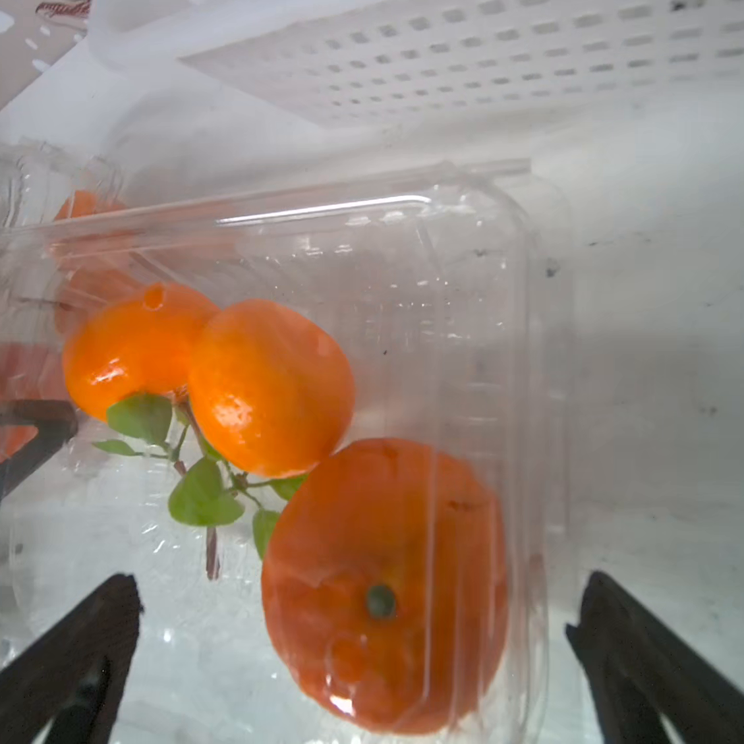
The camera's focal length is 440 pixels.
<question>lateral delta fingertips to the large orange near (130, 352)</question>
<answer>The horizontal offset in the image from the tool tip to the large orange near (130, 352) is 8.8cm to the left.</answer>
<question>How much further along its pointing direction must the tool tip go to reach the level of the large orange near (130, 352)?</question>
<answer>Along where the gripper points, the separation between its tips and the large orange near (130, 352) is 8.8cm.</answer>
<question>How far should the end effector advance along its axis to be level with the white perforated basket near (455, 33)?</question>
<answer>The axial distance from the jaws to the white perforated basket near (455, 33) is 9.8cm.</answer>
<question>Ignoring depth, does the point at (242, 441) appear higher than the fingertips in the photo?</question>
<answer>Yes.</answer>
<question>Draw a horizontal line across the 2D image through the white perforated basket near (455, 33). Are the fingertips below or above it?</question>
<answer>In the 2D image, the fingertips are below the white perforated basket near (455, 33).</answer>
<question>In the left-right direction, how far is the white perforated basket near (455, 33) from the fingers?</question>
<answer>Centering the tool tip on the white perforated basket near (455, 33) calls for a sideways translation of 2.9cm to the right.</answer>
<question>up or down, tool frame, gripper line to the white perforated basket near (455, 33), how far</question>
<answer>According to the wrist camera, the white perforated basket near (455, 33) sits relative to the claw's center line at 10.6cm up.</answer>
